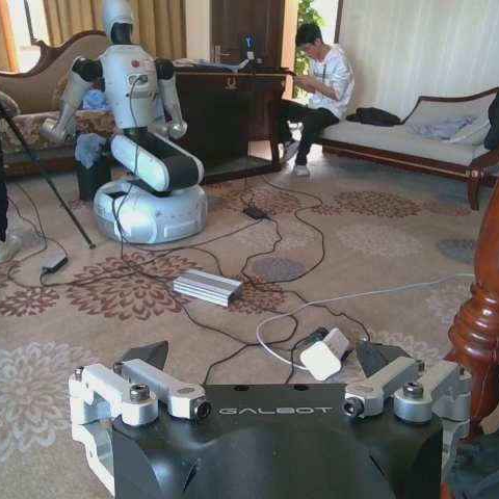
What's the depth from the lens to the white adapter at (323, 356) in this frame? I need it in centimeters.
120.4 centimeters
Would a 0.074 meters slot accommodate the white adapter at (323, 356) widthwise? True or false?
false
